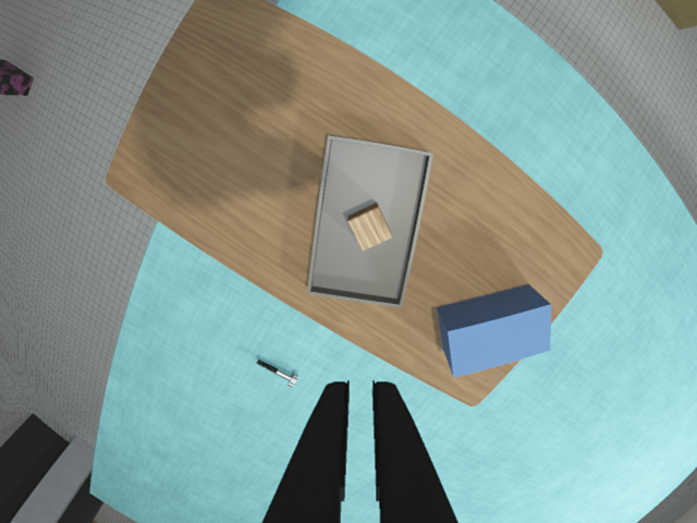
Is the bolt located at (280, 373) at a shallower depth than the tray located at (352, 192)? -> no
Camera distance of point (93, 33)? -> approx. 0.837m
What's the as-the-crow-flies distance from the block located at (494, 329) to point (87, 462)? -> approx. 2.120m
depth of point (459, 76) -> approx. 0.307m
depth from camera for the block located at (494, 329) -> approx. 0.327m
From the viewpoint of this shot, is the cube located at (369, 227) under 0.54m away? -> yes
